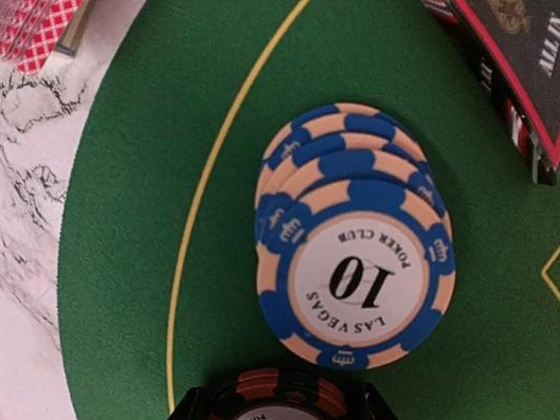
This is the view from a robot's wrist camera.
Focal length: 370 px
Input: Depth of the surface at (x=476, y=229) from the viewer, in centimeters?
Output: The depth is 8.5 cm.
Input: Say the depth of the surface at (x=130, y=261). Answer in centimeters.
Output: Its depth is about 9.0 cm.
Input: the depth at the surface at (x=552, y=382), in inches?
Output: About 3.5 in from the camera.
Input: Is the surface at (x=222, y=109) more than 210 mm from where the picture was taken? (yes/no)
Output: no
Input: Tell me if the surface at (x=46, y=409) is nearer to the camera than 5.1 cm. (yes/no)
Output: no
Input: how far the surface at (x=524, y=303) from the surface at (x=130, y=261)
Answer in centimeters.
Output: Close to 11.1 cm.
